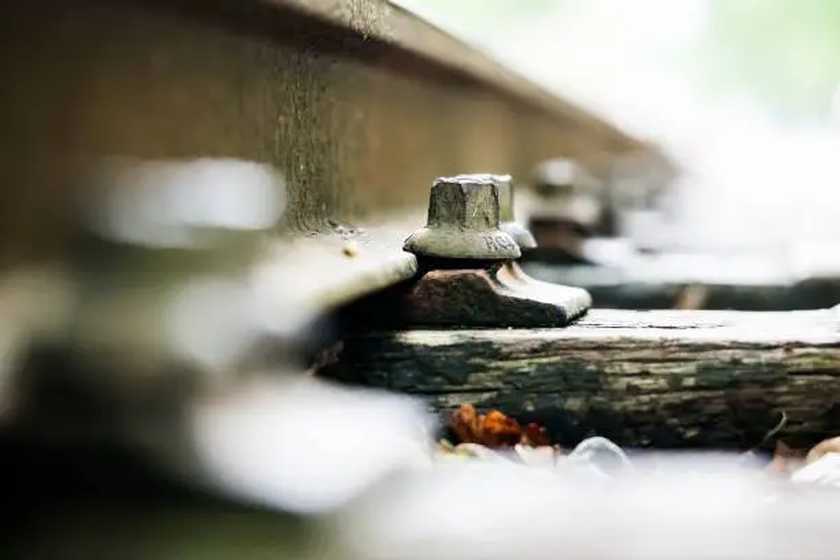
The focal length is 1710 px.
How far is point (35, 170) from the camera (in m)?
0.594
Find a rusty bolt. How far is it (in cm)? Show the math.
Location: (463, 223)
Endpoints: (405, 240), (497, 220)
Span in the image = sqrt((497 - 405)^2 + (240 - 220)^2) = 94 px
Real span ≈ 4.9 cm
Depth = focal length * real span / span in the image = 1710 * 4.9 / 94 = 89.1 cm
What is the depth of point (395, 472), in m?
0.589
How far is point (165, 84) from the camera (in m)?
0.676
